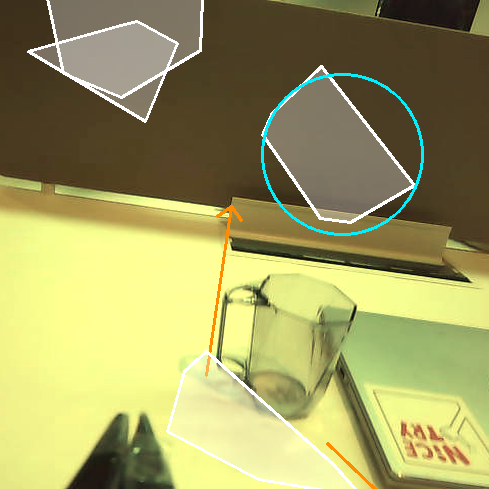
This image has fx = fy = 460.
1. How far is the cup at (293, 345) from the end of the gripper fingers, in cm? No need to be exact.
29
